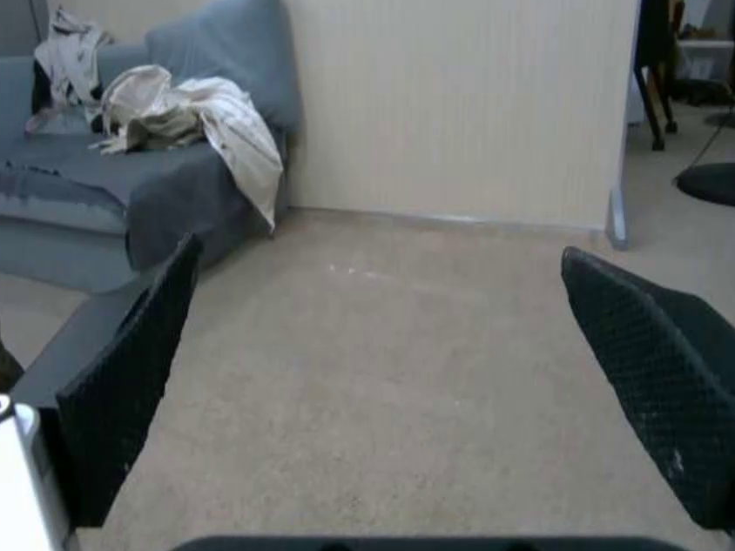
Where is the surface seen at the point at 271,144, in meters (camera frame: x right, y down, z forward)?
(-0.323, -0.330, 1.409)

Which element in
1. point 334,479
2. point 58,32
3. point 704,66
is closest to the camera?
point 334,479

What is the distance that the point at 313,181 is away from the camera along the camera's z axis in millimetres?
1646

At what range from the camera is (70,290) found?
4.154 ft

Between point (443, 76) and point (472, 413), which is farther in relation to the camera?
point (443, 76)

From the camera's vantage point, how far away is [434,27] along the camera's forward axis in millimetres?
1332

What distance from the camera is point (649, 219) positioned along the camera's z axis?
140.6 centimetres

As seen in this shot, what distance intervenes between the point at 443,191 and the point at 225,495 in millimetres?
1061

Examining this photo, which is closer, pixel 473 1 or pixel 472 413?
pixel 472 413

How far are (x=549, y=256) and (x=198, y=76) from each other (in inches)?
50.40

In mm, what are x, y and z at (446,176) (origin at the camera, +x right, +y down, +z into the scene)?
(266, -252, 1451)

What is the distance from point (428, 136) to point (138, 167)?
89.5 centimetres

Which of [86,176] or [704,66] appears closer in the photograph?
[86,176]

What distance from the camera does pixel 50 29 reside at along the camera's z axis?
1808 mm

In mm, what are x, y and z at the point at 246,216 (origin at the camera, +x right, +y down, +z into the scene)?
(-406, -149, 1413)

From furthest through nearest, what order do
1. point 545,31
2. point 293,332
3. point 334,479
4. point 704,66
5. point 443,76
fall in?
point 704,66
point 443,76
point 545,31
point 293,332
point 334,479

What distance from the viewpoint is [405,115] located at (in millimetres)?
1443

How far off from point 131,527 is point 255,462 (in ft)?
0.617

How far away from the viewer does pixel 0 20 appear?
5.912ft

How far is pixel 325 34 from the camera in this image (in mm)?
1464

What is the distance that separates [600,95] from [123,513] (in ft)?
4.473

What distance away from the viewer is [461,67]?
1.337 metres

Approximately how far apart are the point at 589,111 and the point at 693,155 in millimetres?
1126
